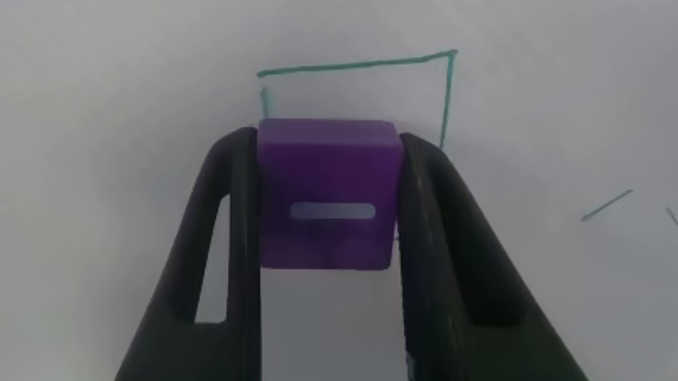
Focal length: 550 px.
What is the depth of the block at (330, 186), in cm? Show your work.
Physical size ≈ 3.3 cm
Edges: (330, 119), (330, 268)
Size in the image = 268 − 119 = 149 px
Distance = focal length × physical size / size in the image = 550 × 3.3 / 149 = 12.2 cm
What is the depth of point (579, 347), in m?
0.165
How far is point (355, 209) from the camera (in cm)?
12.1
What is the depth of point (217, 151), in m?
0.117
